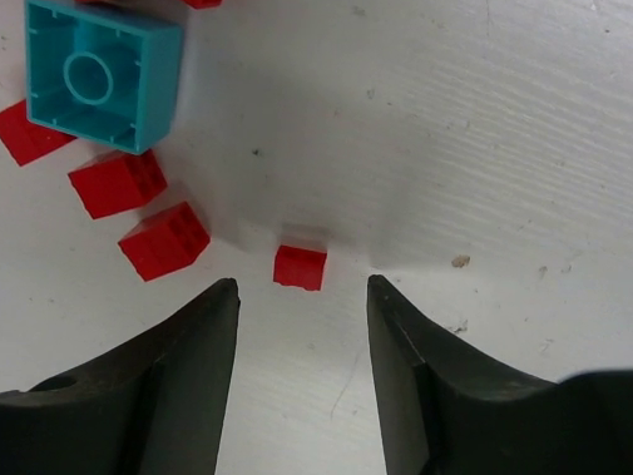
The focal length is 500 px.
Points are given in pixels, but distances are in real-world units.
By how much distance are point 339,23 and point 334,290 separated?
83 mm

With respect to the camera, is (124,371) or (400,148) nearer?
(124,371)

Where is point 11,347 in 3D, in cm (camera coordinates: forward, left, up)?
(20.7, 12.7, -4.6)

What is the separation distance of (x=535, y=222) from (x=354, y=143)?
5.7 centimetres

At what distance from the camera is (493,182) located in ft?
0.453

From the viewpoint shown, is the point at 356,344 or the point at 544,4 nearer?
the point at 544,4

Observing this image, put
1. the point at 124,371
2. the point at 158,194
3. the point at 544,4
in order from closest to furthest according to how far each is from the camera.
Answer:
the point at 124,371 < the point at 544,4 < the point at 158,194

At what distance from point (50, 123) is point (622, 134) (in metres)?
0.148

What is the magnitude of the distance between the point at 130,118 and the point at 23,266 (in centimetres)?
9.1

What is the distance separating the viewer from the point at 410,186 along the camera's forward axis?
5.62 inches

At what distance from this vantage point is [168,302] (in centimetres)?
18.0

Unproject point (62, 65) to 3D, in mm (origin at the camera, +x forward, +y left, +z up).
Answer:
(125, 65, 44)

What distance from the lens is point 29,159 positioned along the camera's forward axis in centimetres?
14.3

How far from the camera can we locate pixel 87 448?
2.18 inches

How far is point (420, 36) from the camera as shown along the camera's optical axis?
0.123 meters

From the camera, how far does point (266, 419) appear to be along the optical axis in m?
0.202

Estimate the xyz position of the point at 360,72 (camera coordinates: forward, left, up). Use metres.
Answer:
(0.130, -0.012, 0.044)

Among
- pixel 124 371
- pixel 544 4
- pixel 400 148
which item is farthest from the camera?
pixel 400 148

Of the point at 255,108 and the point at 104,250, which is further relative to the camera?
the point at 104,250

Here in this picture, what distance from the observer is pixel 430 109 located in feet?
0.431

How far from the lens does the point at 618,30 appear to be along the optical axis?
11.5 cm

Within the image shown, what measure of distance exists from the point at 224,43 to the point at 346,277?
80 millimetres

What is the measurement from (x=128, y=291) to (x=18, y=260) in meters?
0.043
